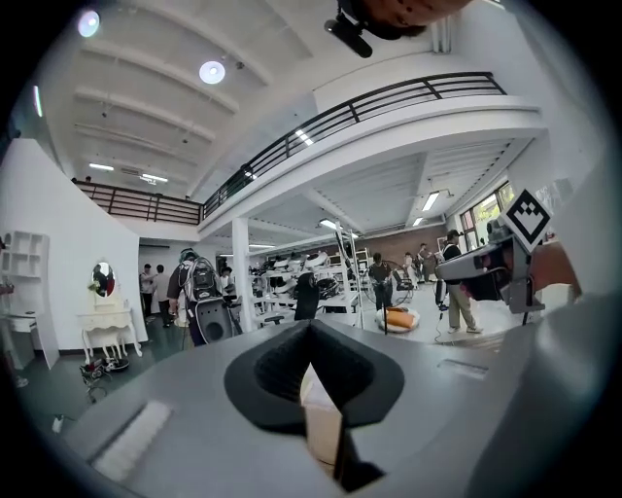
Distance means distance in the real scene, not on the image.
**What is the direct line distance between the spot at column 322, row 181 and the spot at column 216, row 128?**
approximately 5.0 metres

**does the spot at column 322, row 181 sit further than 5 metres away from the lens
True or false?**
false

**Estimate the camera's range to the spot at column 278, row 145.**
approximately 2.7 metres

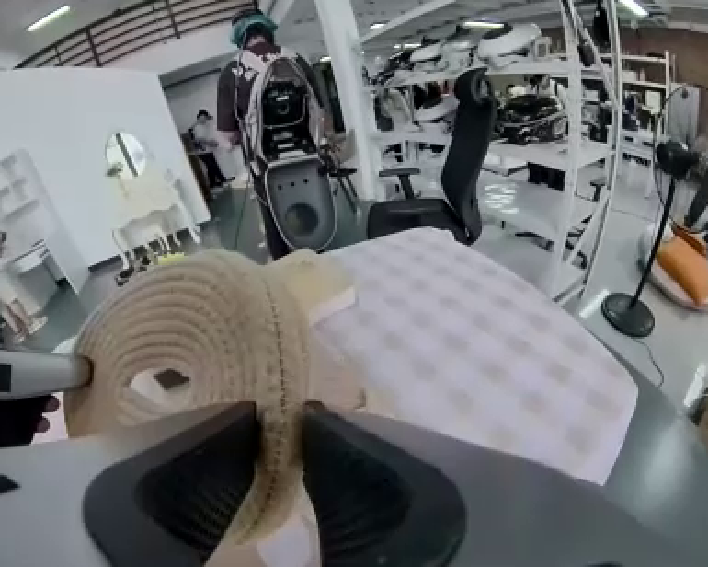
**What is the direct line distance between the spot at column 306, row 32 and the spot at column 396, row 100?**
approximately 3.4 metres

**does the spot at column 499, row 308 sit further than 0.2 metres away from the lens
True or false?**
true

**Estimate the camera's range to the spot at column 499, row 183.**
approximately 2.1 metres

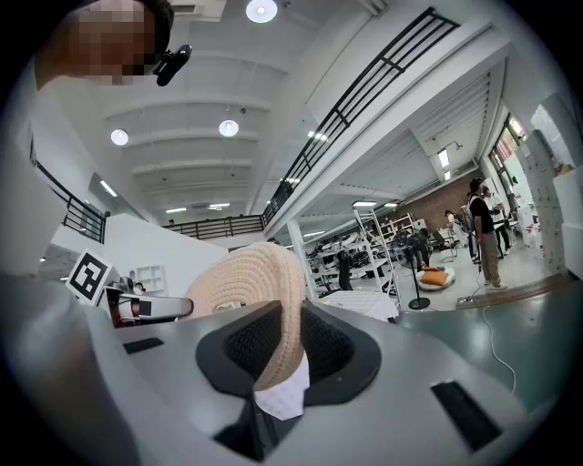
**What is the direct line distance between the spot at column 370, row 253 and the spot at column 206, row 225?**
approximately 5.8 metres

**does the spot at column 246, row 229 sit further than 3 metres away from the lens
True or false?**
true

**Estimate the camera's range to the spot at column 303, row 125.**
approximately 4.1 metres

